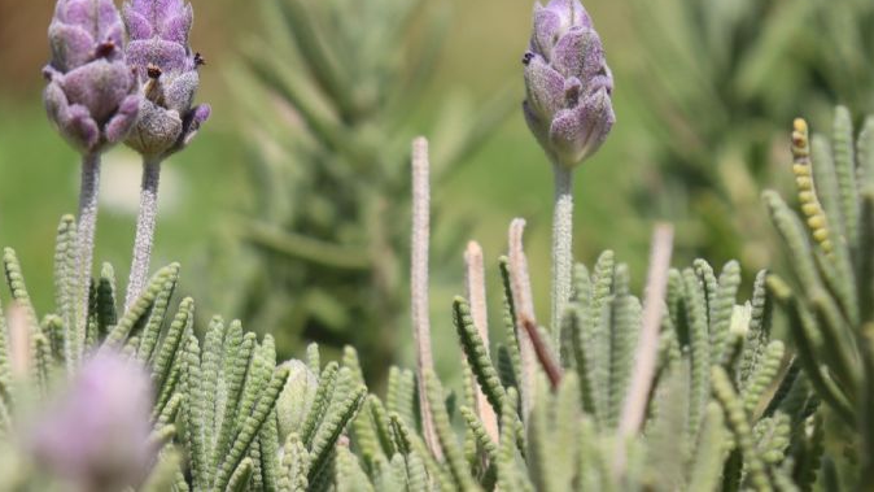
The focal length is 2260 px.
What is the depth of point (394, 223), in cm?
44.9
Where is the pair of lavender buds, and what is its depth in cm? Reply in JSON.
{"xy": [123, 66], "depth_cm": 28.6}
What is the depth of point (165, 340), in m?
0.307
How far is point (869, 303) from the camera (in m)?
0.287
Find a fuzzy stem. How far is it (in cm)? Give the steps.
Location: (420, 279)
Edge pixels: (418, 139), (433, 453)
Span in the image = sqrt((433 - 418)^2 + (453 - 139)^2) = 314 px
Actual span: about 4.4 cm
Depth = focal length * actual span / span in the image = 2260 * 4.4 / 314 = 31.7 cm
